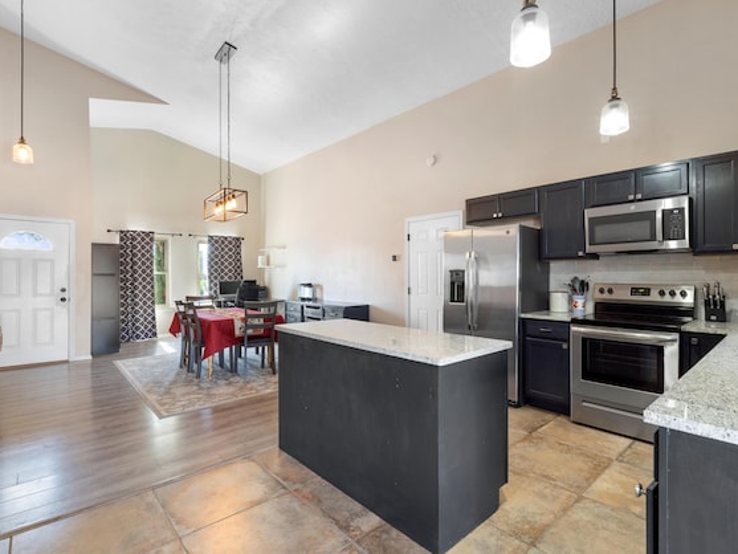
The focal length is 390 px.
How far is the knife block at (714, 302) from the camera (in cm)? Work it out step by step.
Edges: (716, 281), (718, 322)
Actual span ≈ 31.3 cm
Apparent span = sqrt((718 - 716)^2 + (322 - 281)^2) = 41 px
Distance from the camera = focal length * actual span / apparent span = 390 * 31.3 / 41 = 297.7 cm
